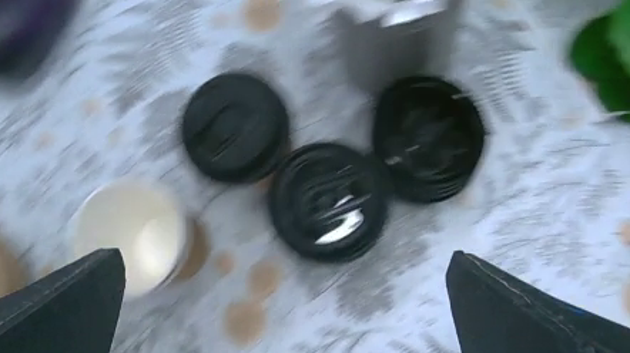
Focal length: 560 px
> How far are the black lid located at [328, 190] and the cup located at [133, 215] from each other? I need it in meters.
0.145
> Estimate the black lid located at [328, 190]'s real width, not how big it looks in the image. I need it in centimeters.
8.0
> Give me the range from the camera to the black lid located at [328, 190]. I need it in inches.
15.1
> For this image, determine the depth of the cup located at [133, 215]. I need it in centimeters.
41.1
